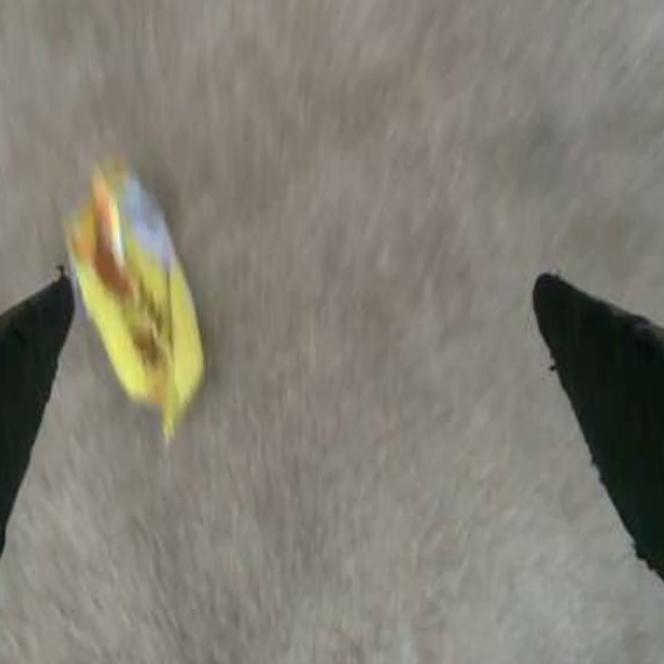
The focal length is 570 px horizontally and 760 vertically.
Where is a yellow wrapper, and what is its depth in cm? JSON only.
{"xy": [138, 302], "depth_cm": 26.6}
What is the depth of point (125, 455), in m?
0.278
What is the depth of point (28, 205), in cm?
31.1
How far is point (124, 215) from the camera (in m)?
0.270
